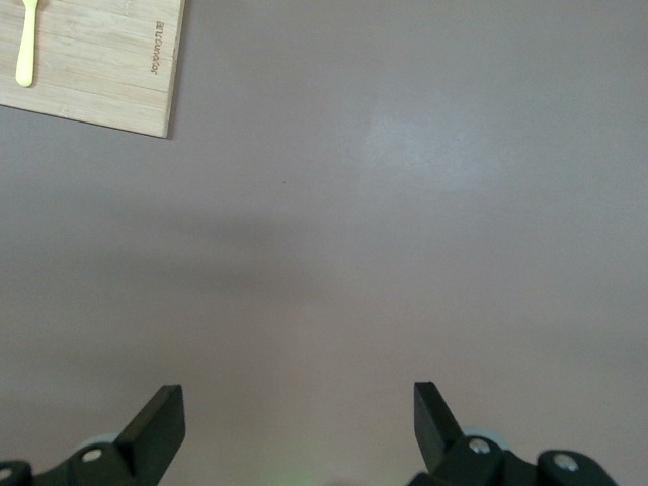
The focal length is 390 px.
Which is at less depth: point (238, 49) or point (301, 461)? point (238, 49)
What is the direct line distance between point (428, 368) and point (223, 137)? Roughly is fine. 50 centimeters
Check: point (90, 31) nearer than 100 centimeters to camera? yes
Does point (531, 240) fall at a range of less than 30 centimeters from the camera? no
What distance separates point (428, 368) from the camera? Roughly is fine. 66 centimeters
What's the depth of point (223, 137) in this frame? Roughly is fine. 59 centimeters
